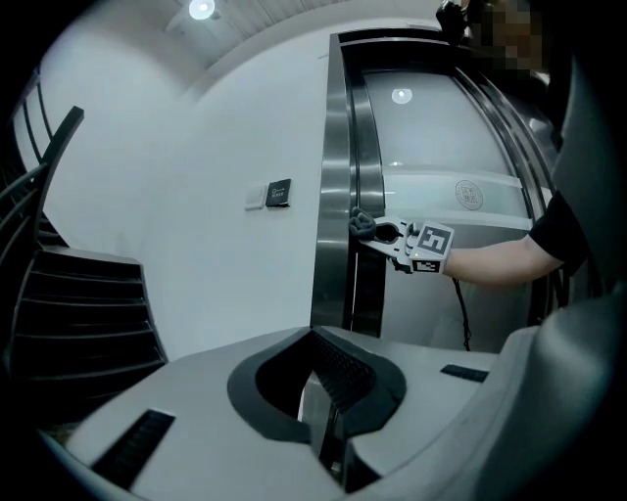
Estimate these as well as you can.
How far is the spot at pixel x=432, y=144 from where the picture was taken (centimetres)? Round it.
44 cm
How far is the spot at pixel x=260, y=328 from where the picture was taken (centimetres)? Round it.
39 cm
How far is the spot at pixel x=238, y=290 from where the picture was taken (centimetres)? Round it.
44 cm
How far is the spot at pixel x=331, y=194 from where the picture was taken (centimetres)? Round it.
34 cm
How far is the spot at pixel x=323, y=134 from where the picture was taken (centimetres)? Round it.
38 cm
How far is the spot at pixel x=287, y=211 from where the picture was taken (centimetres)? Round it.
42 cm
